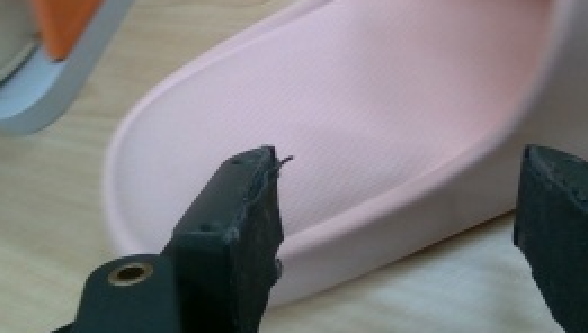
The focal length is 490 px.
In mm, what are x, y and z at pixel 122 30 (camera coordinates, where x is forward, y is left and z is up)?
(231, 76, 62)

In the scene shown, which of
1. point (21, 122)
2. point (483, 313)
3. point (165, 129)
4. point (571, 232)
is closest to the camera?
point (571, 232)

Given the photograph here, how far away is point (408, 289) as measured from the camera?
0.142 m

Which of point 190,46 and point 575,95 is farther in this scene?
point 190,46

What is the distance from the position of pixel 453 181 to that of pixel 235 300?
7.3cm

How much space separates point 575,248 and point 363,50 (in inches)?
3.67

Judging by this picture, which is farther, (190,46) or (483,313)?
(190,46)

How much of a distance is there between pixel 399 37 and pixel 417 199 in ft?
0.177

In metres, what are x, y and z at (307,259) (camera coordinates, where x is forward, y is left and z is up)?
(0.133, -0.004, -0.025)

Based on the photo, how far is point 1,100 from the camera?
0.215 meters

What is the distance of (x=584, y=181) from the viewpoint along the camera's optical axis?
0.077 m

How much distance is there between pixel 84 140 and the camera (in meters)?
0.209

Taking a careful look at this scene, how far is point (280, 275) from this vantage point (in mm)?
135

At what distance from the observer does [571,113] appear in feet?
0.367

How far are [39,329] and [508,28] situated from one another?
18.3cm

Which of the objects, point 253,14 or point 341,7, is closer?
point 341,7

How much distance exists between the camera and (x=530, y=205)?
0.291 ft

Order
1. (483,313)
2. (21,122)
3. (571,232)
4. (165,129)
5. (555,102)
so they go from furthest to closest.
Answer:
1. (21,122)
2. (165,129)
3. (483,313)
4. (555,102)
5. (571,232)

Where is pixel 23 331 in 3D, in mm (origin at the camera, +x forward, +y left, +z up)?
(180, 91, -56)

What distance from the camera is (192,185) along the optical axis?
14.1 centimetres

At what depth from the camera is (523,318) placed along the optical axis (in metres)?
0.128

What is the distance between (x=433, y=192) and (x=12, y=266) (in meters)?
0.157
